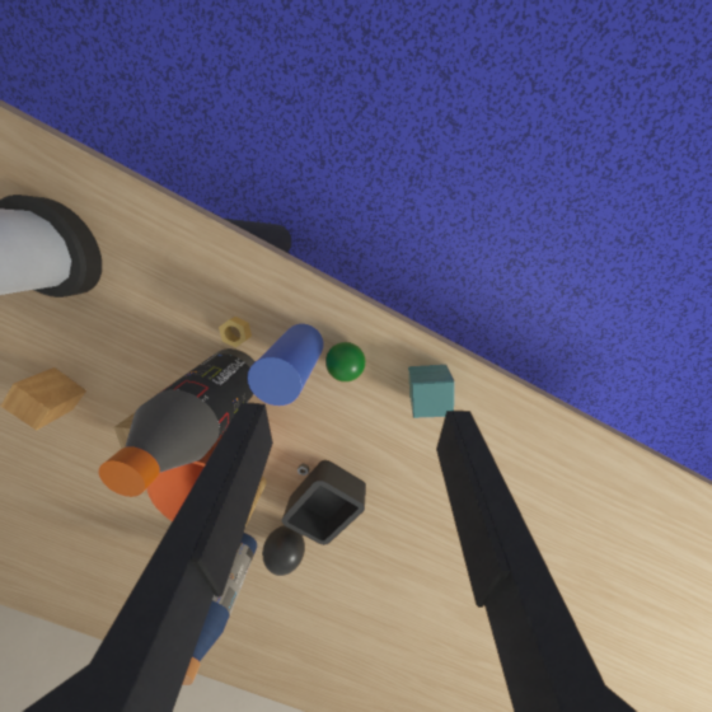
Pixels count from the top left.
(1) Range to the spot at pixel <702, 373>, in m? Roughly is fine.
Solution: The camera is 0.91 m from the spot at pixel <702, 373>.
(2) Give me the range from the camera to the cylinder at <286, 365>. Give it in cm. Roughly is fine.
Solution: Close to 21 cm.
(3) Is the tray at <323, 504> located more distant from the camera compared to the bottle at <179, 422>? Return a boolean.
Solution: True
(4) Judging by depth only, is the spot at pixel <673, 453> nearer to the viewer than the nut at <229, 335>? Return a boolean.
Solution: False
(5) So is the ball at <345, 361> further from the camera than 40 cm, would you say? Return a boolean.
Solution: False
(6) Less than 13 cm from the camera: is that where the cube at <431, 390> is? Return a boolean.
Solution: False
